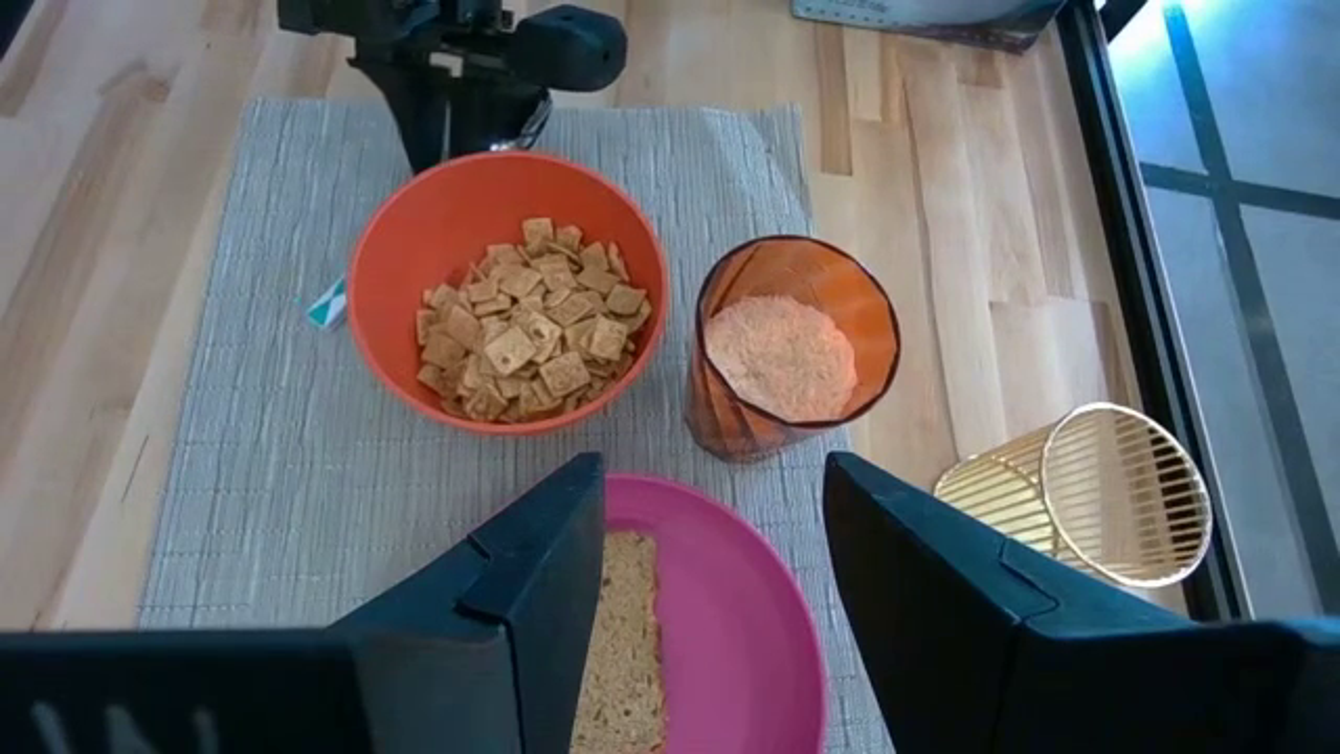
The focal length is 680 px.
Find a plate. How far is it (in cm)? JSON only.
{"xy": [742, 662], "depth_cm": 33.3}
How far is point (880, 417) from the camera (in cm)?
39.9
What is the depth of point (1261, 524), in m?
1.325
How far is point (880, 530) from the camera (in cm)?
8.5
